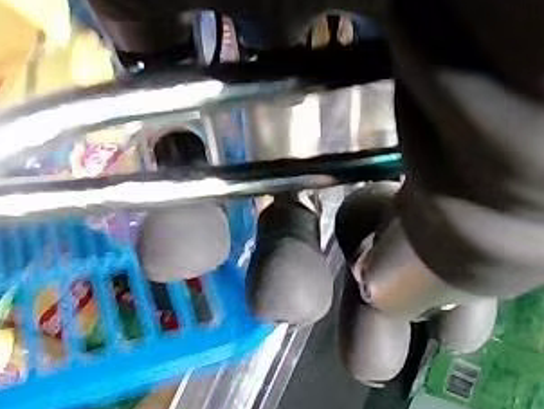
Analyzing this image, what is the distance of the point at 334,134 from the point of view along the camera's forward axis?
0.372 ft

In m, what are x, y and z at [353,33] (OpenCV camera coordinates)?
(0.014, -0.027, 0.102)

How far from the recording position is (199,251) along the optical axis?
0.377 feet

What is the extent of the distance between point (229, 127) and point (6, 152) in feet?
0.141

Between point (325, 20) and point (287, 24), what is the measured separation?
12 millimetres

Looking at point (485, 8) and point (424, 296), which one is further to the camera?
point (424, 296)

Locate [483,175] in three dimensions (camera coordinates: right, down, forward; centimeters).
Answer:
(2.3, -0.3, 6.4)

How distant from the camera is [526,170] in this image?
5.9 cm

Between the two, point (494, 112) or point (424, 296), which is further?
point (424, 296)

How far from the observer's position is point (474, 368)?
501 millimetres

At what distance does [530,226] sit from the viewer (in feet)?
0.218

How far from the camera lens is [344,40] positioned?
109 millimetres

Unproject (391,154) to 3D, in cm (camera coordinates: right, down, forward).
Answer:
(2.3, -0.9, 11.2)

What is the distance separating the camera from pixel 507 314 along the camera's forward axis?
503mm

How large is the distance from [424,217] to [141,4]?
0.051 metres

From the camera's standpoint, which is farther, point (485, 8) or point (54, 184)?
point (54, 184)

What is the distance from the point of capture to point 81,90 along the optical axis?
0.095m

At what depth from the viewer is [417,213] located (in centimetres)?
7.6

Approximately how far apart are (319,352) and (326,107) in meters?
0.270

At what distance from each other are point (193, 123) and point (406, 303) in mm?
54

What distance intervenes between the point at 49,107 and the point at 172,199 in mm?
24
